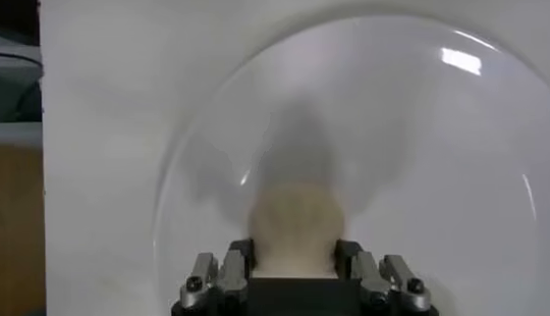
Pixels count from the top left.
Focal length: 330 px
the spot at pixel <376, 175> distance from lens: 0.250 meters
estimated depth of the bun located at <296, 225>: 0.233 meters
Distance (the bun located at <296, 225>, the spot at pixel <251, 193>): 0.042 meters
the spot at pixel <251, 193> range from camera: 0.246 meters
